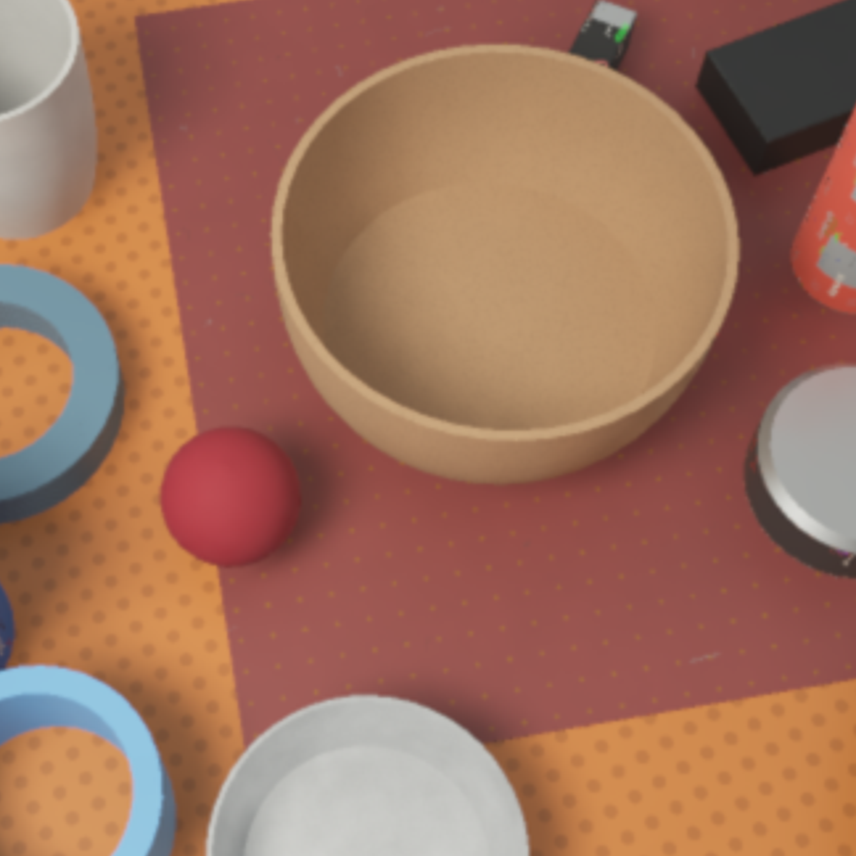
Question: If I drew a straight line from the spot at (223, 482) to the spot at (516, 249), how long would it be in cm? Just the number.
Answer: 18.8

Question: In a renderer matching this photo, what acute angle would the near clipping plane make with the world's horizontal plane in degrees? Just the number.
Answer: 25

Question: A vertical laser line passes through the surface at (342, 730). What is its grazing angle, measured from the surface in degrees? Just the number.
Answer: 18

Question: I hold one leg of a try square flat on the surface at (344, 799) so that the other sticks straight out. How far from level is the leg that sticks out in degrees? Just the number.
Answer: 90

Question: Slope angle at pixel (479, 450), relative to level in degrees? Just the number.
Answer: 90

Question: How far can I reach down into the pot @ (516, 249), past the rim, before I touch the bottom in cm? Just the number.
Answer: 7.4

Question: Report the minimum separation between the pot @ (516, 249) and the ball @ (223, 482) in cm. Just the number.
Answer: 2.6

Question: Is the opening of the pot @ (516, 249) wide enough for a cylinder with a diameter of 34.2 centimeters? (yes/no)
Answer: No

